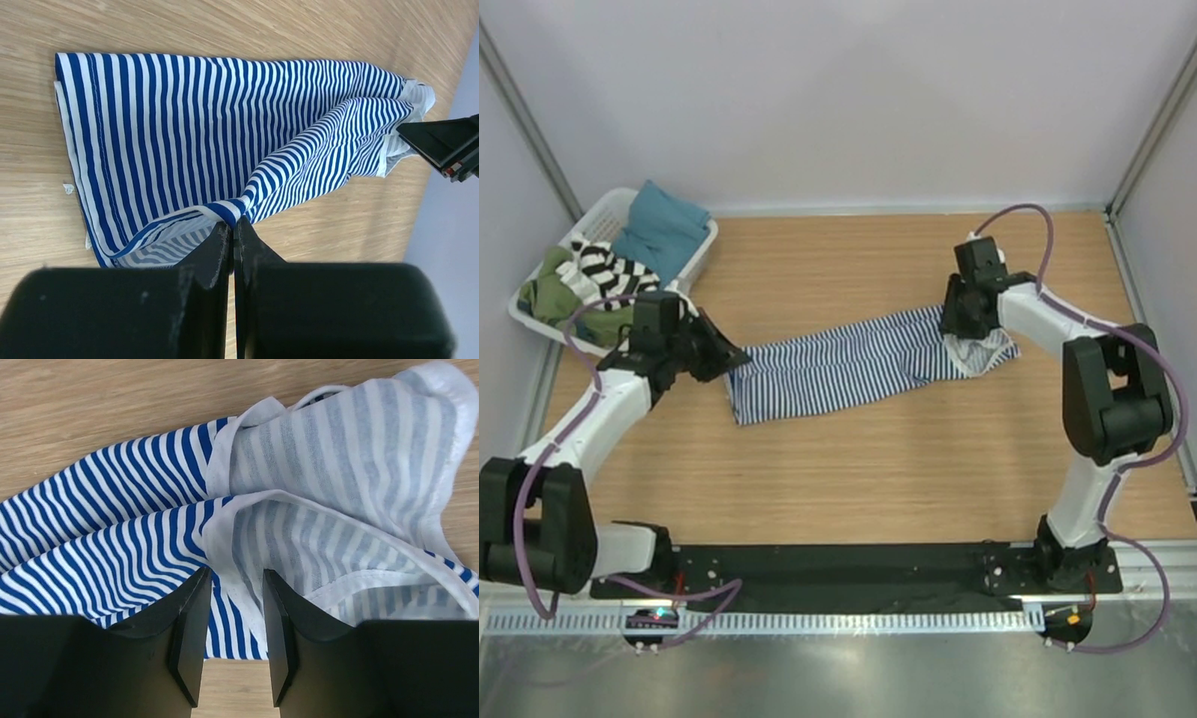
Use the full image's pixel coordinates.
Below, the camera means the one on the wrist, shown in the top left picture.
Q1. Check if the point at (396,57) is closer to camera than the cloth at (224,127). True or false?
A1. false

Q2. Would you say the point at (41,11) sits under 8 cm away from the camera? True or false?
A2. false

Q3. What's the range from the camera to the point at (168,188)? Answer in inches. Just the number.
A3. 9.1

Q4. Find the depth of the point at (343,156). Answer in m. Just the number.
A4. 0.347

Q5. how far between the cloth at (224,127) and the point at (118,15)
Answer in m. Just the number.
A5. 0.112

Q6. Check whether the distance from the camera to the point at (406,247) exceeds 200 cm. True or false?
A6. false

